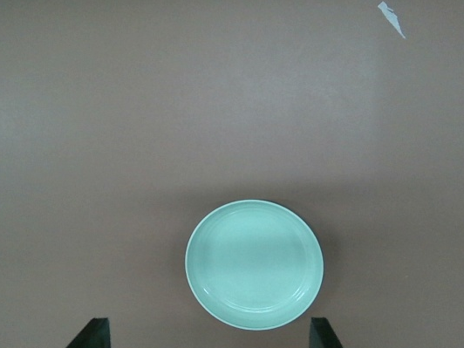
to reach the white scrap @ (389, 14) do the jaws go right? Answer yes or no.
Yes.
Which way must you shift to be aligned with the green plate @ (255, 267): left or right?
Right.
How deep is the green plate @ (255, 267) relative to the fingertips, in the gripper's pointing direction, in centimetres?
~33.3 cm.
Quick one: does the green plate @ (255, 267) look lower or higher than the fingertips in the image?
Higher.
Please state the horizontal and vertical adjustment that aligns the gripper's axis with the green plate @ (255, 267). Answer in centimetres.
Right: 4.5 cm, then down: 7.1 cm.
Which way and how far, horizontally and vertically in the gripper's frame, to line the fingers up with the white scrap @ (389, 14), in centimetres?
Right: 21.0 cm, then up: 27.1 cm.
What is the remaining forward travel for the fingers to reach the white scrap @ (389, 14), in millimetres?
~286 mm.
